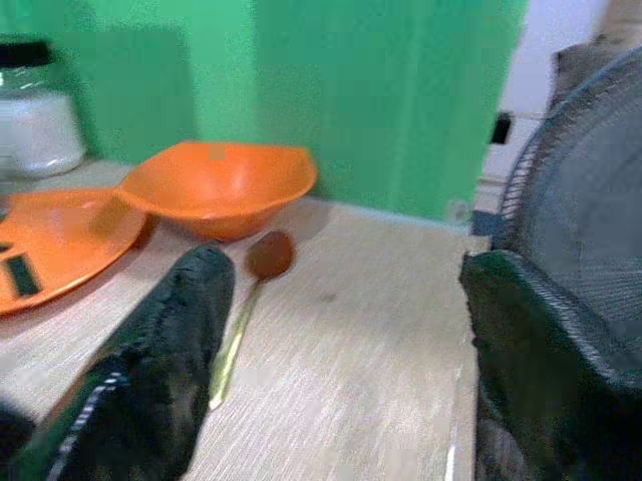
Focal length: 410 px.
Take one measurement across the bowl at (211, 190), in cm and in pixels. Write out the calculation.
Physical size ≈ 16.6 cm
Edges: (119, 186), (301, 195)
Size in pixels = √((301 − 119)² + (195 − 186)²) = 182 px
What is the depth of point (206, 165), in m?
0.47
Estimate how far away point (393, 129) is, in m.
0.42
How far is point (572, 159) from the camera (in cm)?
47.4
